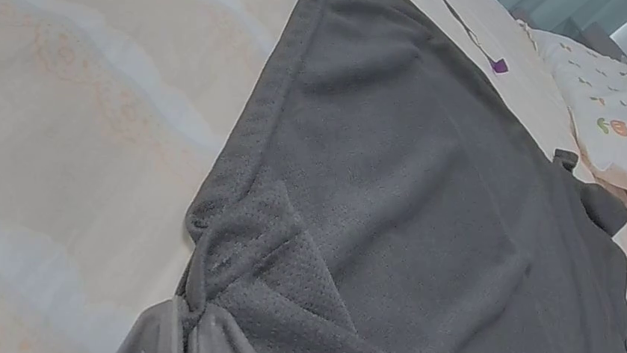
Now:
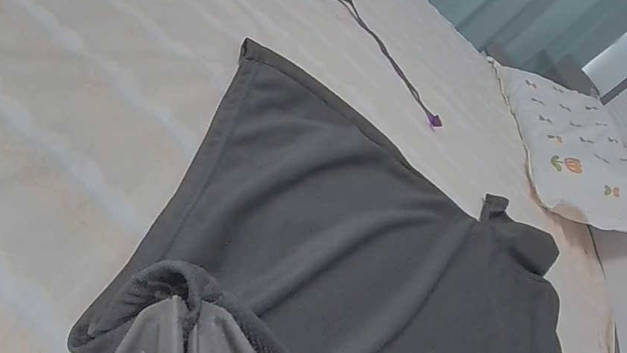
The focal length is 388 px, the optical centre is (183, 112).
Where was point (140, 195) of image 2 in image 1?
[215, 101]
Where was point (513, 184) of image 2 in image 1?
[567, 144]
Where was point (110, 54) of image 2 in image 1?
out of view
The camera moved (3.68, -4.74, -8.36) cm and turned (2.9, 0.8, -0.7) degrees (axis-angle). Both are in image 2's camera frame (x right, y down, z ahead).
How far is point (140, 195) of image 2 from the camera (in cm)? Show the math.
In image 1: (215, 101)
Lens distortion: small
Without the rotation = (215, 101) rotated by (-2.9, -0.8, 0.7) degrees = (210, 121)
Disparity in y = 121 − 195 = -74 px
Pixels from centre = 121 − 112 = 9 px
Depth = (focal length × move down − pixels from centre × move ahead) ÷ disparity = (388 × (-4.74) − 9 × (-8.36)) ÷ (-74) = (-1839.12 − (-75.24)) ÷ (-74) = -1763.88 ÷ (-74) = 23.8 cm
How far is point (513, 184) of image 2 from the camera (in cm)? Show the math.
In image 1: (567, 144)
Lens distortion: too large to triangulate
Estimated depth ≈ 58.9 cm
